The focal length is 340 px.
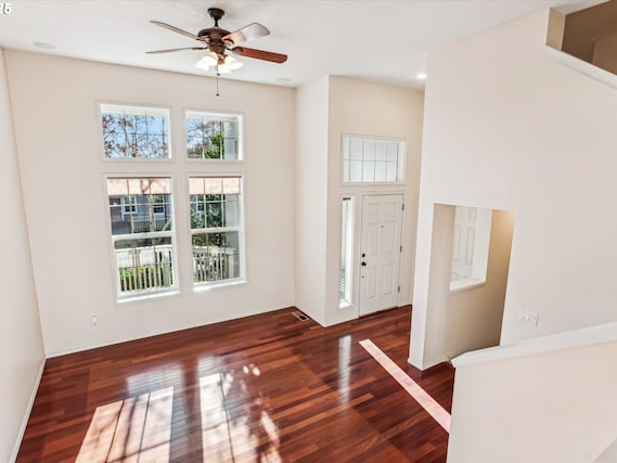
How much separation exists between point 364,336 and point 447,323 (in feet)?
3.86

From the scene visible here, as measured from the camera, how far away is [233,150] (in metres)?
5.18

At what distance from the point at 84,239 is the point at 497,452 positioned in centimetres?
466

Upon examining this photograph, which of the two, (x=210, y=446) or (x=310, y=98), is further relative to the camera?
(x=310, y=98)

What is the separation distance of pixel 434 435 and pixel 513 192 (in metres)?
2.26

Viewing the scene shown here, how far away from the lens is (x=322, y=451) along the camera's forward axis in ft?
9.50

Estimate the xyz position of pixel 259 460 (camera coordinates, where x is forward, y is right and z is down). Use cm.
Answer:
(282, -40, 187)

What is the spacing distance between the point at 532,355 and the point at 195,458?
2.66 m

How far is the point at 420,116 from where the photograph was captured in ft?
18.1

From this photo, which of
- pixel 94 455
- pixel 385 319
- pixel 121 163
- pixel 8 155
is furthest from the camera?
pixel 385 319

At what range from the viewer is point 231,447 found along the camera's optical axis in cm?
294

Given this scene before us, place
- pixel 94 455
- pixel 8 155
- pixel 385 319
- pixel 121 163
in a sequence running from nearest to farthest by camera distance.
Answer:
pixel 94 455 < pixel 8 155 < pixel 121 163 < pixel 385 319

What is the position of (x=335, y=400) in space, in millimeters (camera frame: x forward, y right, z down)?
(3523, 279, 1728)

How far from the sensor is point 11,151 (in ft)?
11.9

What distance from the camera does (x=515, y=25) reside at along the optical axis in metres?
2.88

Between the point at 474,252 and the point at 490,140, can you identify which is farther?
the point at 474,252

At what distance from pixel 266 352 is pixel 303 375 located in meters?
0.69

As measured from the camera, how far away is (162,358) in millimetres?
4313

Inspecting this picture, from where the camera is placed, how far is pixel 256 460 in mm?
2813

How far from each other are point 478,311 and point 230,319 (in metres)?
3.59

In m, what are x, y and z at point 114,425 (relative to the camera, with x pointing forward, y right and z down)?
(3.21, -1.80, 1.80)

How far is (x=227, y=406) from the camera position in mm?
3443
